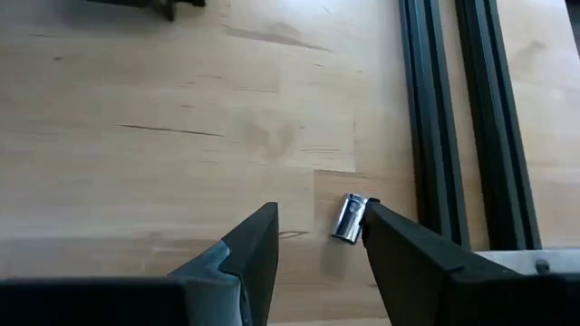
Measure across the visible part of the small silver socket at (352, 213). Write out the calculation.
Physical span ~ 2.9 cm
Endpoints: (344, 240), (359, 194)
Apparent span = sqrt((359 - 344)**2 + (240 - 194)**2) = 48 px
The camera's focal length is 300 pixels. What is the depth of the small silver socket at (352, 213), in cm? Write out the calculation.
Distance from the camera = focal length * physical span / apparent span = 300 * 2.9 / 48 = 18.1 cm
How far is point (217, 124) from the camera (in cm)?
18.0
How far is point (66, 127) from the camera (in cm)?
16.0
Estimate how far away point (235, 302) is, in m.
0.054
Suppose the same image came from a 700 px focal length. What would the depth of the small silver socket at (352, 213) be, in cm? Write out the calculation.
Distance from the camera = focal length * physical span / apparent span = 700 * 2.9 / 48 = 42.3 cm
